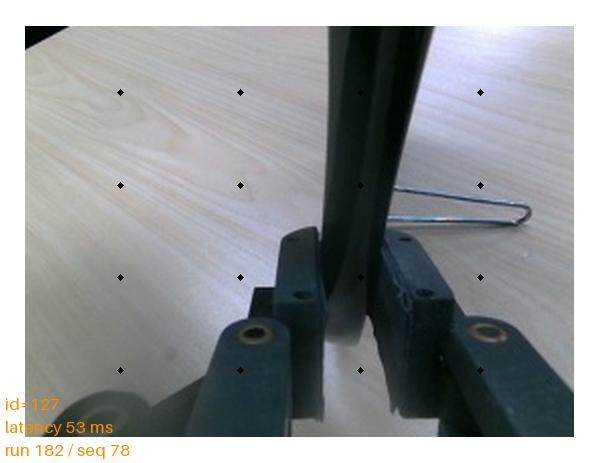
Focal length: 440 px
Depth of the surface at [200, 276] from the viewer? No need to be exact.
22 centimetres
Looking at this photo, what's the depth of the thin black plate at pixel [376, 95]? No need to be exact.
6 centimetres
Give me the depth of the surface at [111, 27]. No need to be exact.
45 centimetres
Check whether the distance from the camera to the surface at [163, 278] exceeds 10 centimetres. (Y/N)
Y
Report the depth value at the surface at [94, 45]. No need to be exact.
43 centimetres
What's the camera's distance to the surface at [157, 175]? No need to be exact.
28 centimetres
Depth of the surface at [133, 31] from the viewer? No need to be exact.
43 centimetres
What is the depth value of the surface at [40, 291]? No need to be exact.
23 centimetres
